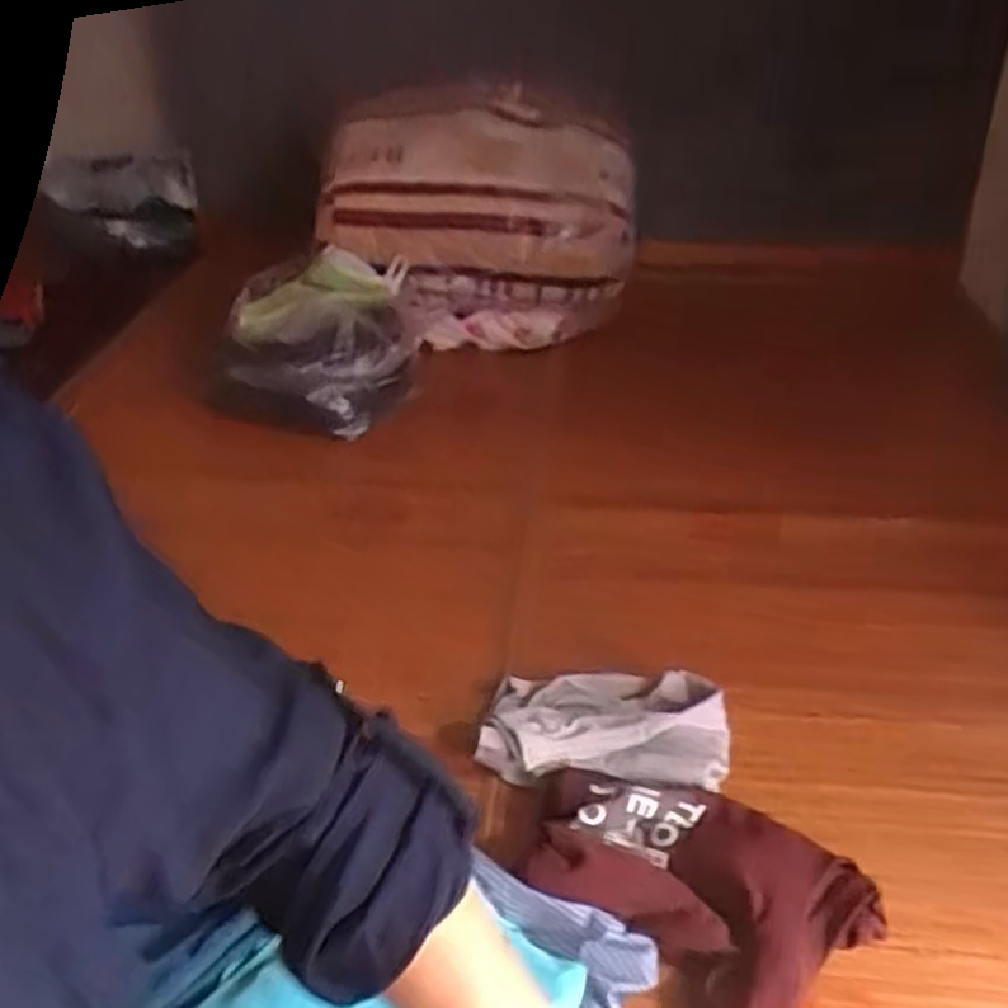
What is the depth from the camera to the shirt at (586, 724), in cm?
81.0
